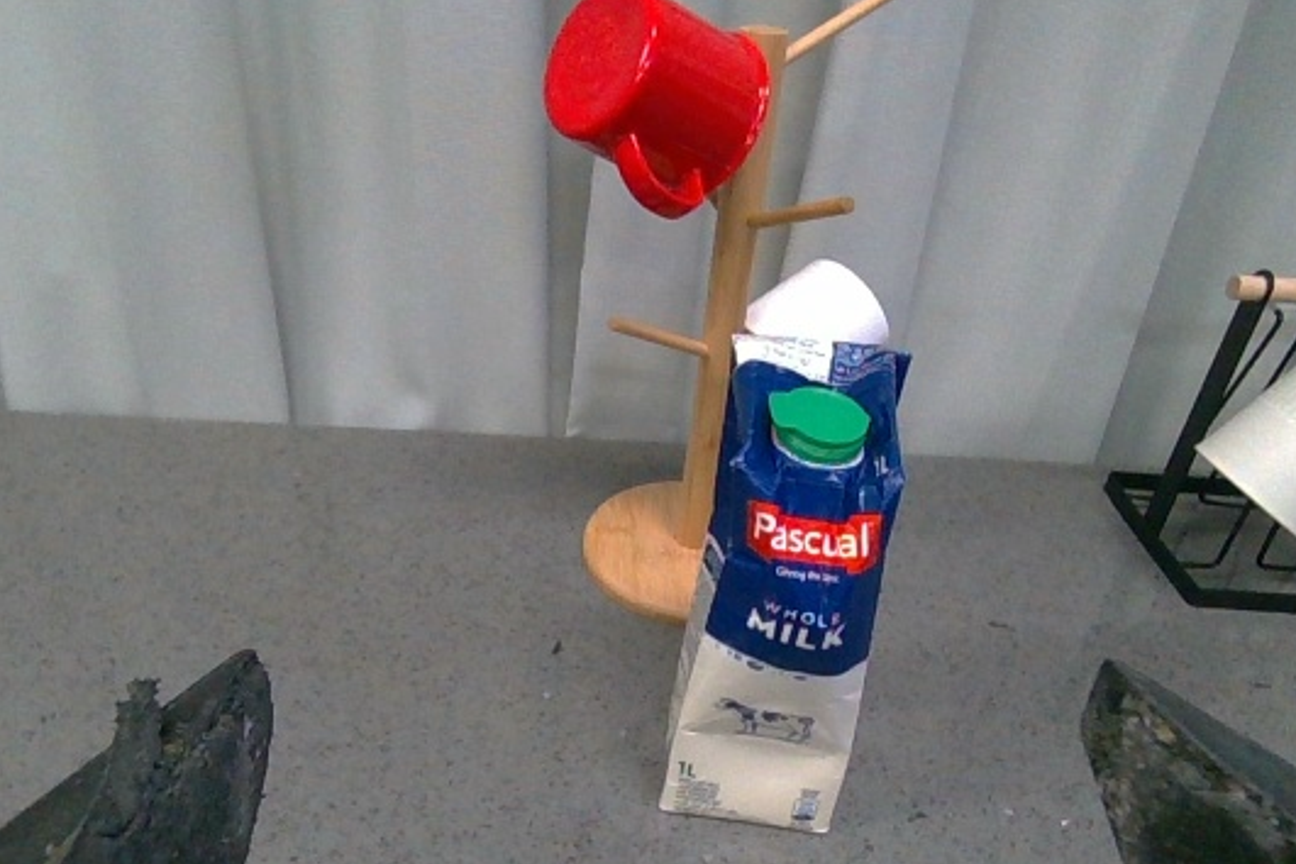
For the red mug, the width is 9 centimetres.
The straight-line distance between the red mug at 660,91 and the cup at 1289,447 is 40 centimetres.
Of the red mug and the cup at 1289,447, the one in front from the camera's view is the red mug.
